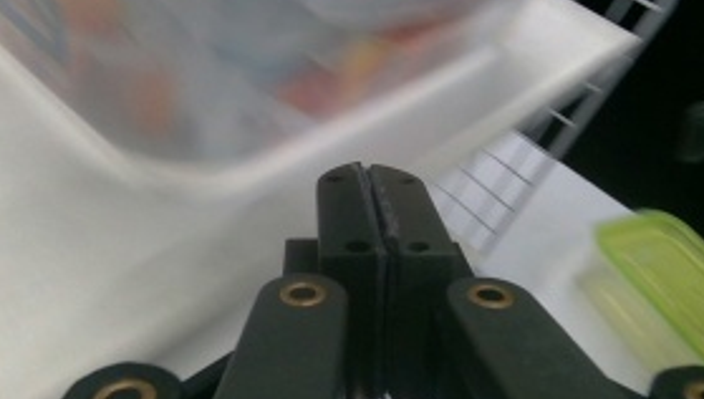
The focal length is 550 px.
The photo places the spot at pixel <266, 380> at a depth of 6 cm.
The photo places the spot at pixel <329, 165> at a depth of 15 cm.
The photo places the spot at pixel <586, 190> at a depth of 57 cm.
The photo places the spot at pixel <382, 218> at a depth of 10 cm.
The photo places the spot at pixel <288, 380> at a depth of 6 cm.
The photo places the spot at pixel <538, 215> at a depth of 51 cm.
